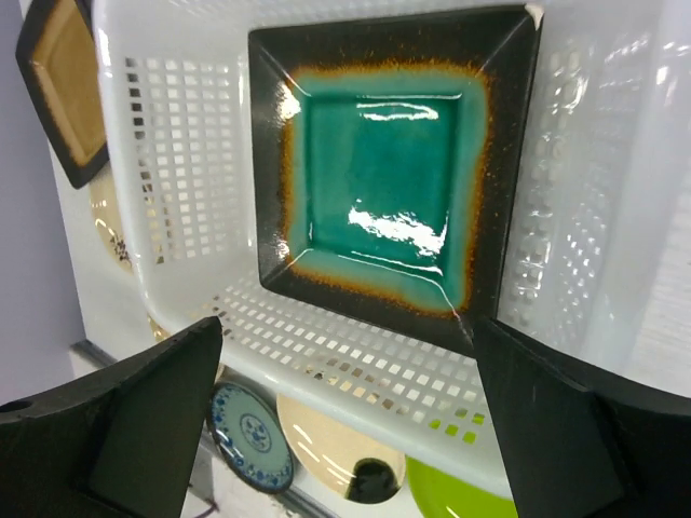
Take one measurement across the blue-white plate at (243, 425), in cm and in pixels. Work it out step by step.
True span ≈ 14.5 cm
Opposite edges: (222, 383), (277, 492)
Apparent span = √((277 - 222)² + (492 - 383)²) = 122 px
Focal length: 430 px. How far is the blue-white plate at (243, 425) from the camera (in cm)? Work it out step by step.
Distance = focal length · true span / apparent span = 430 · 14.5 / 122 = 51.1 cm
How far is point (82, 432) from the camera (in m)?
0.072
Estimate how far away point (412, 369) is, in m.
0.277
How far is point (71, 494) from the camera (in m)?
0.070
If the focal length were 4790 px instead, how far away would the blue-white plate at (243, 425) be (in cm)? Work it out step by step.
Distance = focal length · true span / apparent span = 4790 · 14.5 / 122 = 569.3 cm
